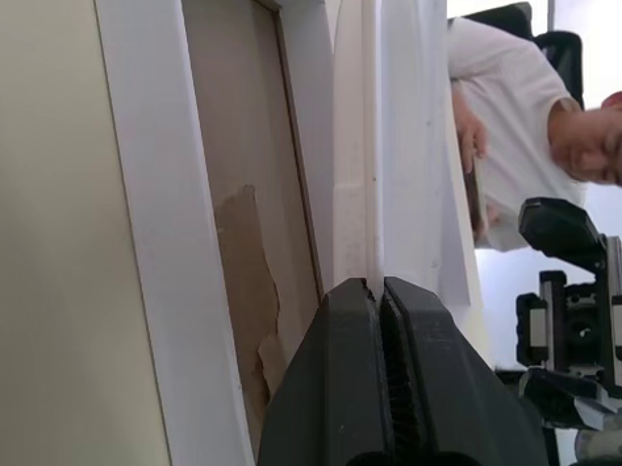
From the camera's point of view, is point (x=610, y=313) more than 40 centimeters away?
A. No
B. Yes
A.
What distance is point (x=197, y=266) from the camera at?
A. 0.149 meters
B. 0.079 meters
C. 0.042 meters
A.
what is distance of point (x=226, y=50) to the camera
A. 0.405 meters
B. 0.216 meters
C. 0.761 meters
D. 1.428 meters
B.
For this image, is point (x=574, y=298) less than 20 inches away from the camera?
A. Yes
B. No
A.
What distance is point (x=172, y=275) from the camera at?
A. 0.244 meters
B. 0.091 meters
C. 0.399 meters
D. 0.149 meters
D.
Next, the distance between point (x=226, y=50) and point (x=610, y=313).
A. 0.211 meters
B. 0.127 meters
A.
